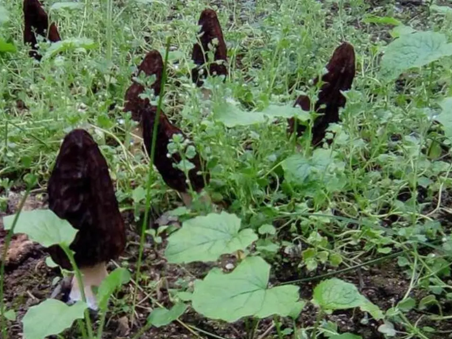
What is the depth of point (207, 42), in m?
0.55
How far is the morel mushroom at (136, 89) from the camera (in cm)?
49.6
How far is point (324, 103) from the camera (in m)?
0.47
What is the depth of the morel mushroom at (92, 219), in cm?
34.3
